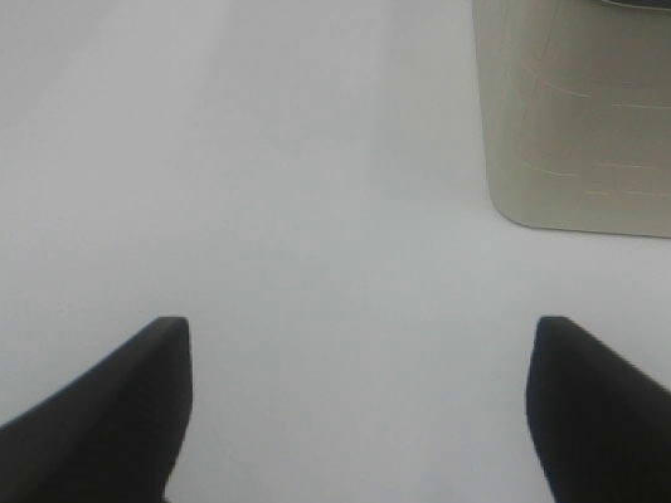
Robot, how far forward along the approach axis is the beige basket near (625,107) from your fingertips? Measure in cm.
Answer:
22.6 cm
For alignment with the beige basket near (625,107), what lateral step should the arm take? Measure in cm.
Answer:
Right 14.4 cm
